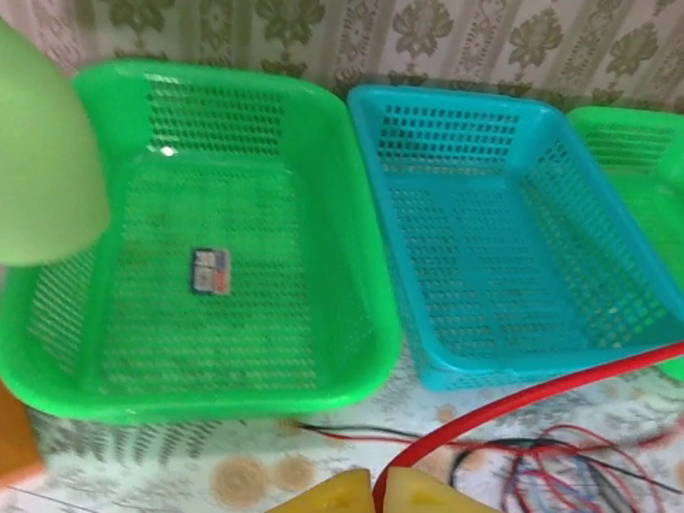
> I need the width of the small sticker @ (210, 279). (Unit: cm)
3.5
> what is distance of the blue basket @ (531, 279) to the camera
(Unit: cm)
60.9
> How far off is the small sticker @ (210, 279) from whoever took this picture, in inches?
20.0
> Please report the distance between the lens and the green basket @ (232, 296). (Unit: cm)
50.5
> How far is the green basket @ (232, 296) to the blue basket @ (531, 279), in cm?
32.2
